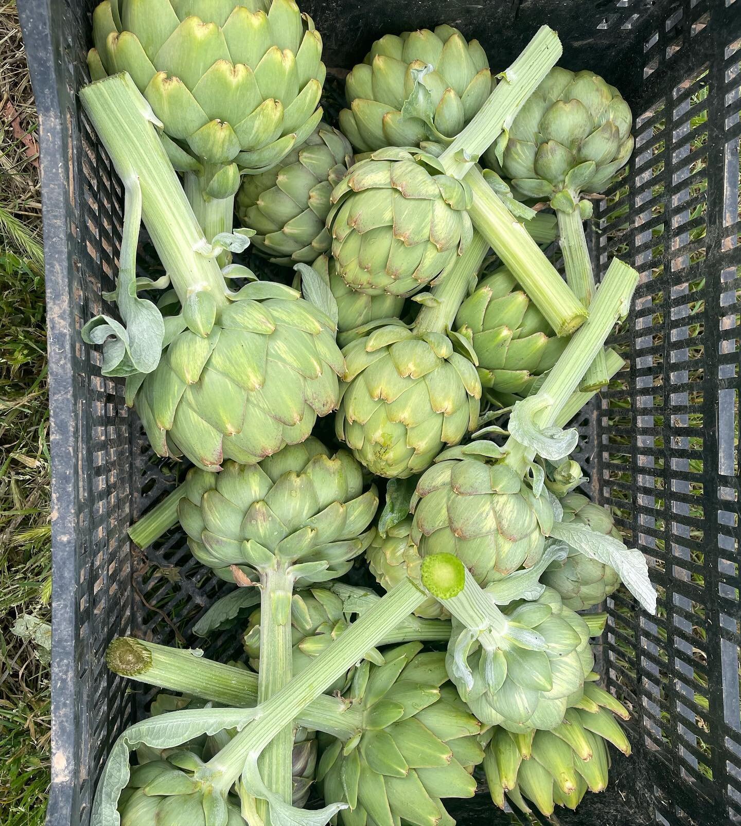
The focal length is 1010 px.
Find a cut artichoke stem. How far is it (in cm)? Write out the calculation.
Pixel: (219, 684)
Edge pixels: (106, 651), (361, 723)
Apparent size = √((361 - 106)² + (723 - 651)²) = 265 px
True size ≈ 15.8 cm
Depth = focal length · true size / apparent size = 1010 · 15.8 / 265 = 60.2 cm
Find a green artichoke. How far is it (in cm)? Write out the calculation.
Pixel: (243, 381)
Edge pixels: (148, 438), (332, 324)
Apparent size = √((332 - 148)² + (438 - 324)²) = 216 px
True size ≈ 12.2 cm
Depth = focal length · true size / apparent size = 1010 · 12.2 / 216 = 57.0 cm
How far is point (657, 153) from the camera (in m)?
0.722
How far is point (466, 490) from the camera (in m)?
0.584
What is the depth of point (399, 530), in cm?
66.4
